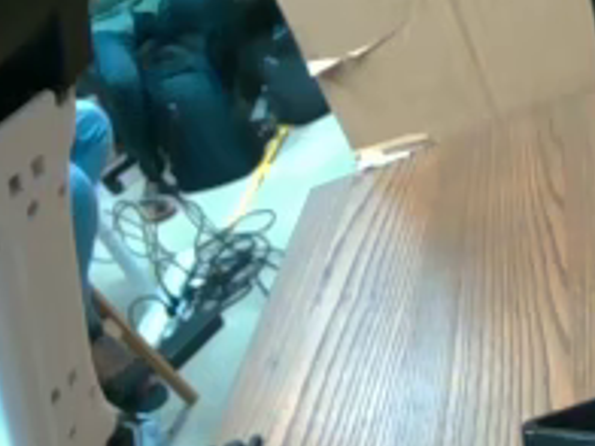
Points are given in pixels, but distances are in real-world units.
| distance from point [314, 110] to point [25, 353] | 133.8 in |
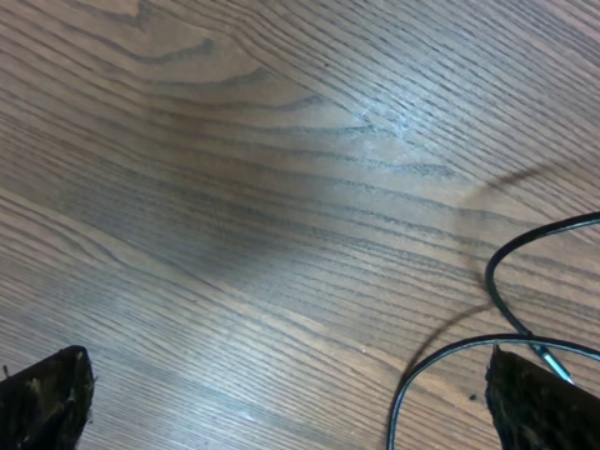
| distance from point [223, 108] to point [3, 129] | 4.7 in |
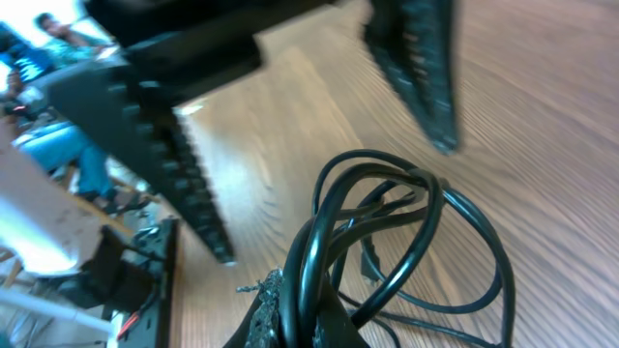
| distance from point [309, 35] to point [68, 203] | 27.3 in |
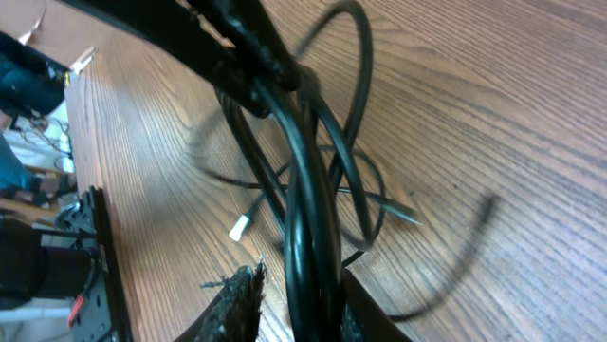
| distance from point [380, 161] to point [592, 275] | 6.9 in |
